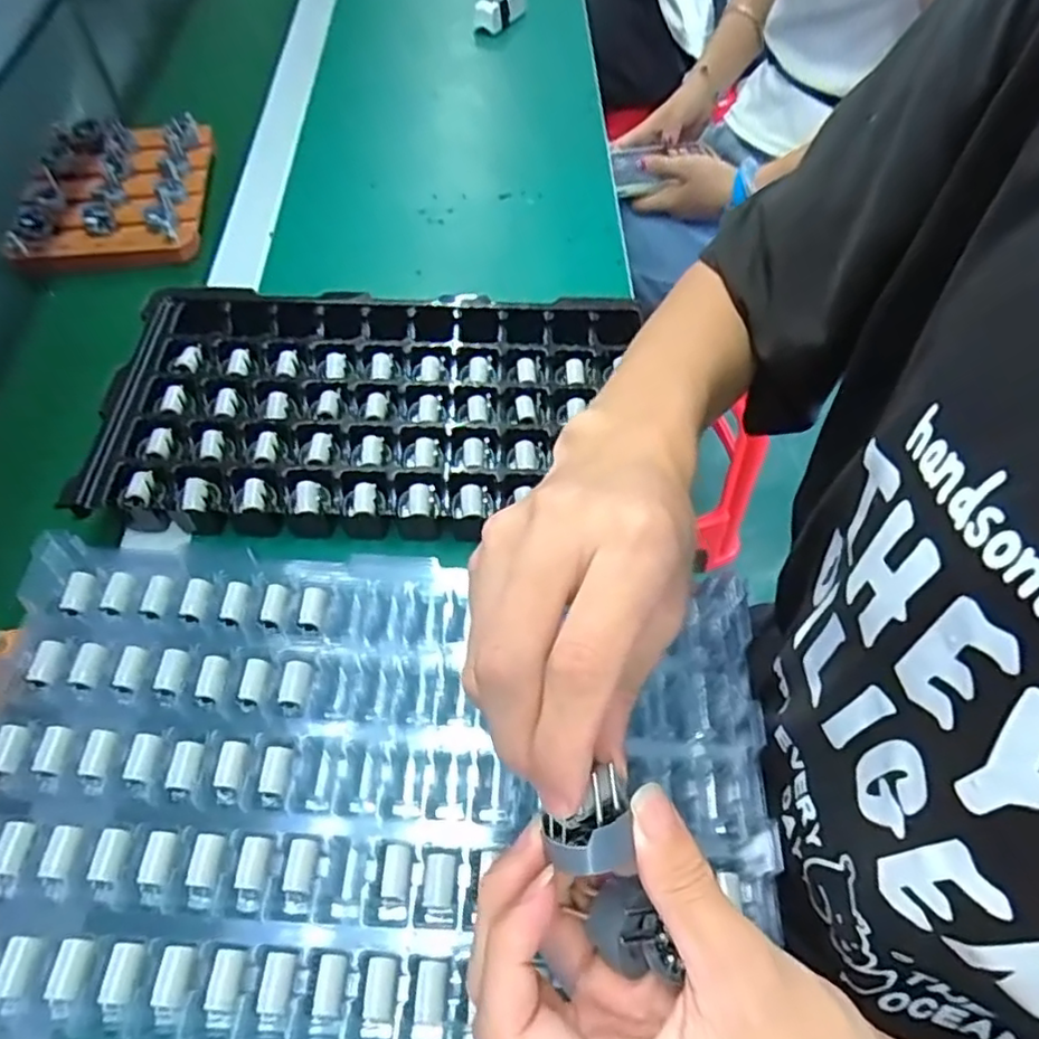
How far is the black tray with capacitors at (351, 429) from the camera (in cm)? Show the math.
Edges: (65, 506), (637, 312)
Real size ~ 40.2 cm
Apparent size = sqrt((637 - 65)**2 + (506 - 312)**2) = 604 px
Focal length ~ 690 px
Distance from the camera = focal length * real size / apparent size = 690 * 40.2 / 604 = 45.9 cm
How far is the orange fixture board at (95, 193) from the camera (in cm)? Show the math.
Edges: (22, 193), (207, 193)
Real size ~ 16.2 cm
Apparent size = 207 - 22 = 185 px
Distance from the camera = focal length * real size / apparent size = 690 * 16.2 / 185 = 60.4 cm
